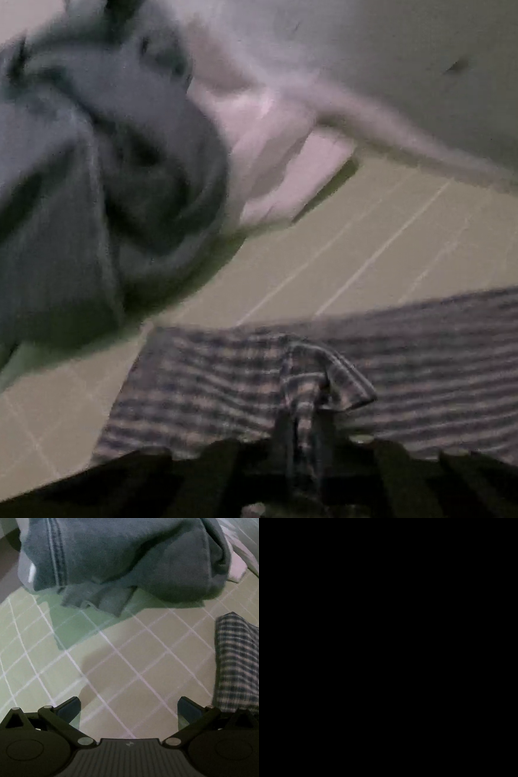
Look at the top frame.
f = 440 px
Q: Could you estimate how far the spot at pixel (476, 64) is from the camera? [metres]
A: 0.294 meters
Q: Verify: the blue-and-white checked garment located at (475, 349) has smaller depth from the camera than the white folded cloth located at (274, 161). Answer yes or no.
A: yes
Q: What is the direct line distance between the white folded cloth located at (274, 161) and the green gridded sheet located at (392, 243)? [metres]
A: 0.147 meters
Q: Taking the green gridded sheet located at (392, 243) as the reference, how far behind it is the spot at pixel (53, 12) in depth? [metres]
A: 0.270 meters
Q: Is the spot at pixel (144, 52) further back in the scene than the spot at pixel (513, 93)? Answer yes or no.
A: yes
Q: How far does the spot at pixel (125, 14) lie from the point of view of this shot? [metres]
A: 0.379 meters
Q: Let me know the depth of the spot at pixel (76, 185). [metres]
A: 0.283 meters
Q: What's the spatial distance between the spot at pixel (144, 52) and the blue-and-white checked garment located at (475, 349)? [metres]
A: 0.366 meters
